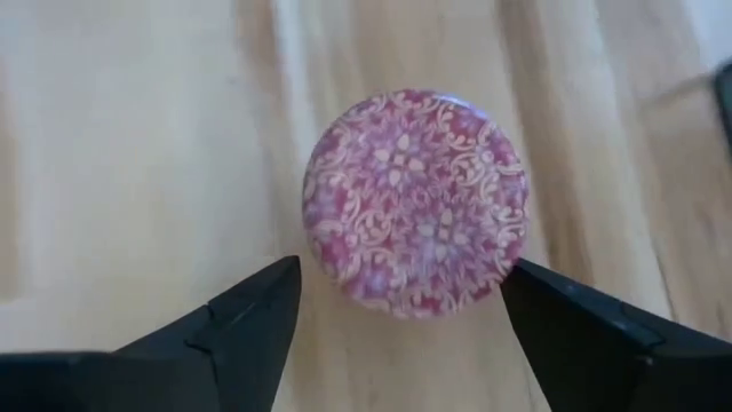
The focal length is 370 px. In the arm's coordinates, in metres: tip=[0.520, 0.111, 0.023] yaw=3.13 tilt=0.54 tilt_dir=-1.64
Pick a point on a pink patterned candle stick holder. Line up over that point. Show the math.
Pink patterned candle stick holder: at (414, 203)
Where the gripper would land: (410, 270)
Offset right in the picture ~ -0.002 m
Offset up in the picture ~ 0.015 m
Picture right, in the arm's axes = (cos(yaw), sin(yaw)) = (cos(3.13), sin(3.13)) = (-1.000, 0.012)
Picture up, in the arm's axes = (-sin(yaw), cos(yaw)) = (-0.012, -1.000)
Move = offset right * picture right + offset up * picture up = -0.002 * (-1.000, 0.012) + 0.015 * (-0.012, -1.000) = (0.002, -0.015) m
New position = tip + move = (0.520, 0.111) + (0.002, -0.015) = (0.522, 0.096) m
Length of the move = sqrt(0.002**2 + (-0.015)**2) = 0.015 m
Lined up to begin with (within 0.02 m)? 0.015 < 0.02, so yes
